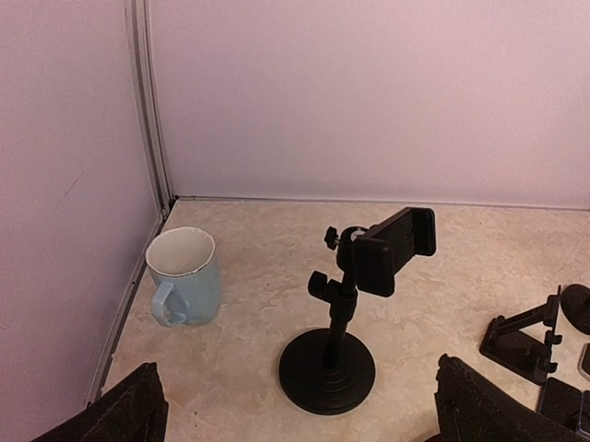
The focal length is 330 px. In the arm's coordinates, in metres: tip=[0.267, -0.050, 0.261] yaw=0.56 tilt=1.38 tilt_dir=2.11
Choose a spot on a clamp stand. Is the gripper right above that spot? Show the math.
Clamp stand: at (326, 367)
Going straight down, the gripper lands: below the image
Gap right in the image ≈ 0.046 m
Gap up in the image ≈ 0.128 m
Image right, in the arm's axes = (cos(yaw), sin(yaw)) = (cos(0.56), sin(0.56)) = (0.847, 0.531)
Image up, in the arm's axes = (-sin(yaw), cos(yaw)) = (-0.531, 0.847)
Move = gap right · image right + gap up · image up = 0.046 · (0.847, 0.531) + 0.128 · (-0.531, 0.847) = (-0.029, 0.133) m
Target = tip + move = (0.267, -0.050) + (-0.029, 0.133) = (0.238, 0.083) m
Length of the move = √((-0.029)² + 0.133²) = 0.136 m
Lined up (within 0.02 m)? 0.136 ≥ 0.02, so no
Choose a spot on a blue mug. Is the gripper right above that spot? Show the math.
Blue mug: at (181, 258)
Going straight down, the gripper lands: below the image
Gap right in the image ≈ -0.132 m
Gap up in the image ≈ 0.239 m
Image right, in the arm's axes = (cos(yaw), sin(yaw)) = (cos(0.56), sin(0.56)) = (0.847, 0.531)
Image up, in the arm's axes = (-sin(yaw), cos(yaw)) = (-0.531, 0.847)
Move = gap right · image right + gap up · image up = -0.132 · (0.847, 0.531) + 0.239 · (-0.531, 0.847) = (-0.239, 0.132) m
Target = tip + move = (0.267, -0.050) + (-0.239, 0.132) = (0.028, 0.082) m
Length of the move = √((-0.239)² + 0.132²) = 0.273 m
Lined up (within 0.02 m)? 0.273 ≥ 0.02, so no
